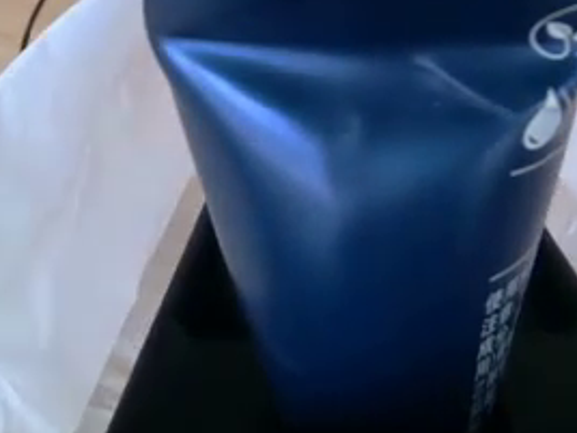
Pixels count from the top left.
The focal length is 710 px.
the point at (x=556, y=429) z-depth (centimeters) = 7.3
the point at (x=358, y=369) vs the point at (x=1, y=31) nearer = point at (x=358, y=369)
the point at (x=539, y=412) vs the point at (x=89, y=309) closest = point at (x=539, y=412)
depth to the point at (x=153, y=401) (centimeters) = 7.5
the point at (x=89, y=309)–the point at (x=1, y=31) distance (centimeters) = 22.7
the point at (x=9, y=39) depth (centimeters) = 33.2
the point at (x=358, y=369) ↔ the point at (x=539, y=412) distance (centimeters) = 2.2
